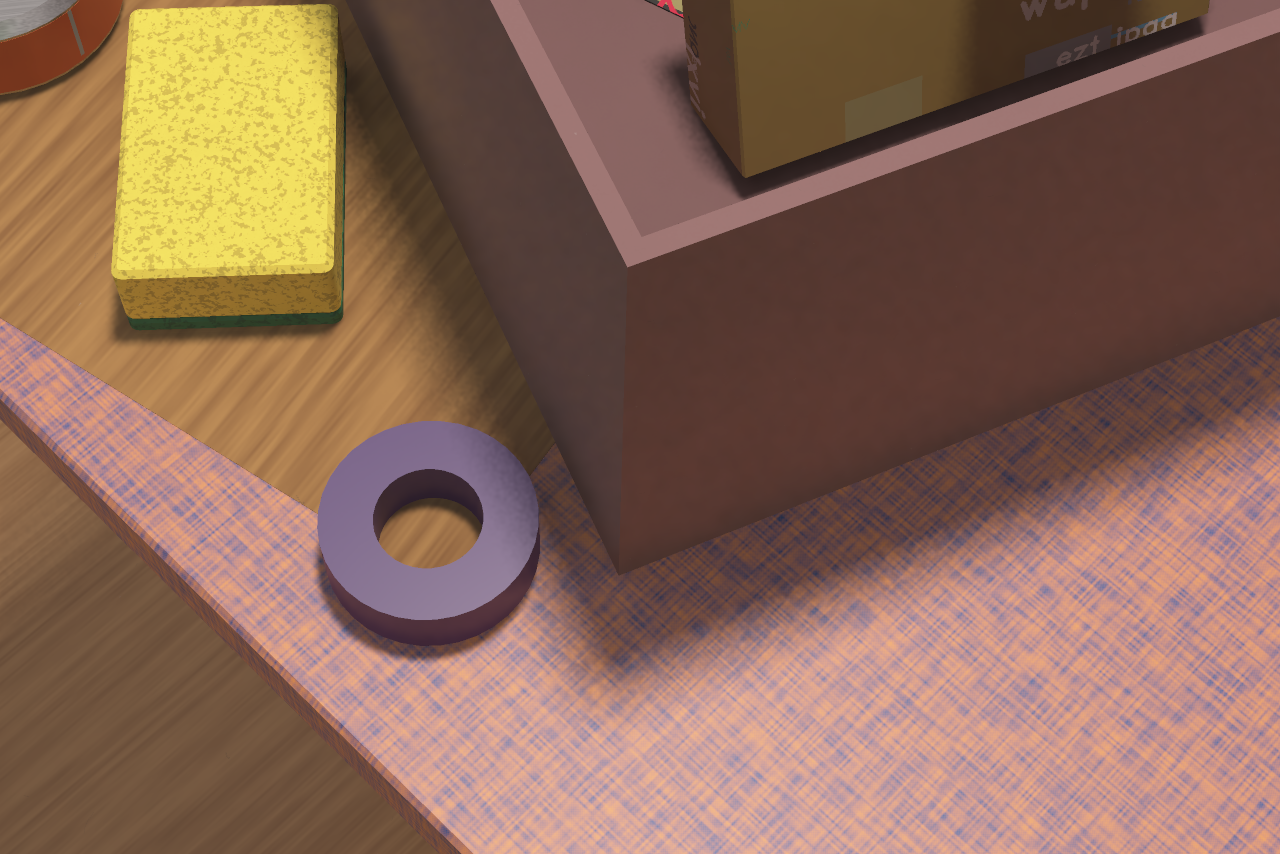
- Depth estimate for pixel (1221, 21), please.
- Estimated at 75.3 cm.
- Which is farther from the spot the photo was taken from, pixel (103, 568) or the sponge at (232, 168)?
- It would be pixel (103, 568).
- I'd like the distance from the camera to pixel (865, 130).
- I'd estimate 71.3 cm.
- Which of pixel (698, 202) and pixel (470, 18) is at the front, depth-wise?
- Pixel (470, 18) is closer.
- Find the real distance, not the image one, between pixel (1221, 21) and the sponge at (232, 168).
- I'd say 33.7 cm.
